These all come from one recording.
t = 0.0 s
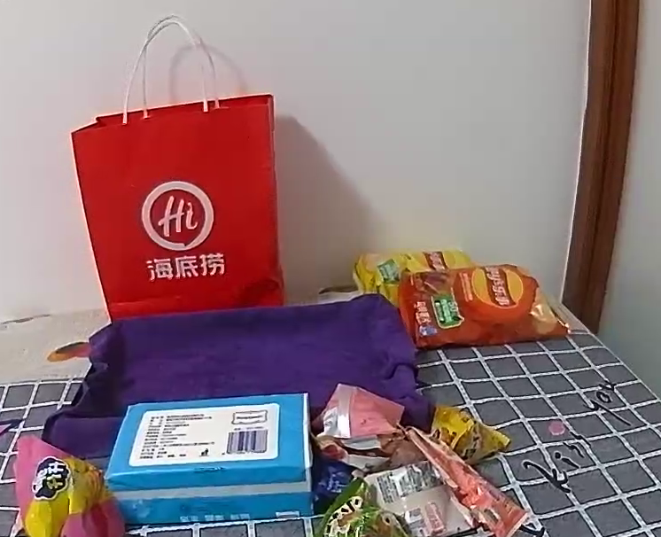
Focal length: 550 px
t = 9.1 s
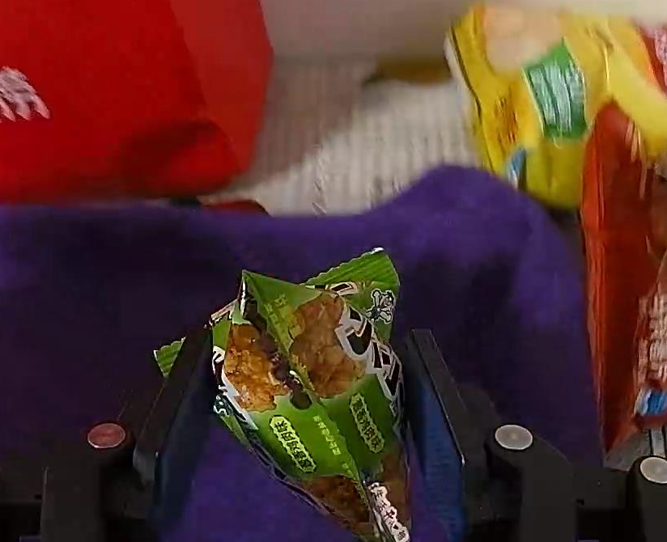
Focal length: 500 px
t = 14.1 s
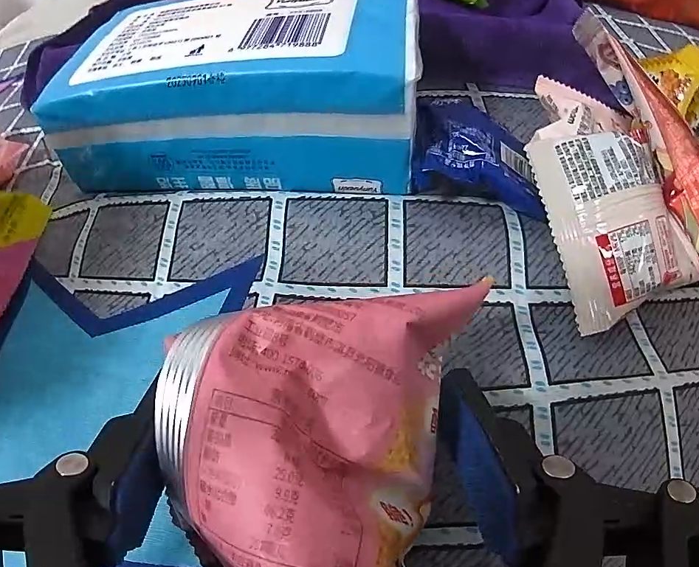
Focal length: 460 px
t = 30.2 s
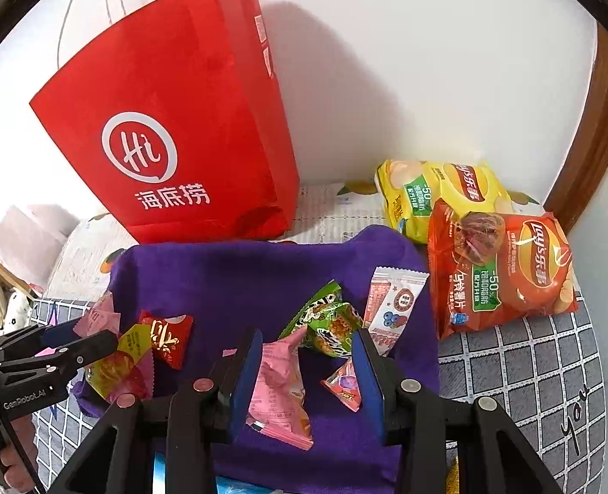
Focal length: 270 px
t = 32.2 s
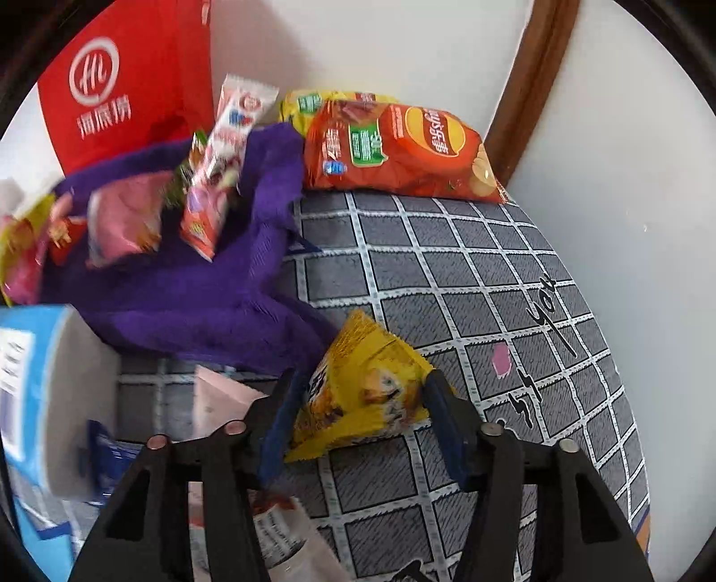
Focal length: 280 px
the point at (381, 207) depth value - 213 millimetres
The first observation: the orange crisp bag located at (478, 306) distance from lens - 608 millimetres
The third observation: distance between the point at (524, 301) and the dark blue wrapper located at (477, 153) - 52 millimetres
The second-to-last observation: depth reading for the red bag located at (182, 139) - 185 millimetres
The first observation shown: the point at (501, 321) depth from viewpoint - 599 millimetres
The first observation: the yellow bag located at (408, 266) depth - 696 millimetres
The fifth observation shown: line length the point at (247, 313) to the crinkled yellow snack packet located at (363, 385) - 55 millimetres
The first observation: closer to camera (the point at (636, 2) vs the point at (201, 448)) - the point at (201, 448)
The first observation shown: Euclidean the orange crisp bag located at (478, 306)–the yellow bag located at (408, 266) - 121 millimetres
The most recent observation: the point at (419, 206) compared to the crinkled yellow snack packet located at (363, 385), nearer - the crinkled yellow snack packet located at (363, 385)
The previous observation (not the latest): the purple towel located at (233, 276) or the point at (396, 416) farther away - the purple towel located at (233, 276)
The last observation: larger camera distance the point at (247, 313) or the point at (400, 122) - the point at (400, 122)
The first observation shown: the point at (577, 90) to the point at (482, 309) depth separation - 129 millimetres
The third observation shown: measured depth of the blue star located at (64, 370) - 133 millimetres
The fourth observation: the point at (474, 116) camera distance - 258 millimetres
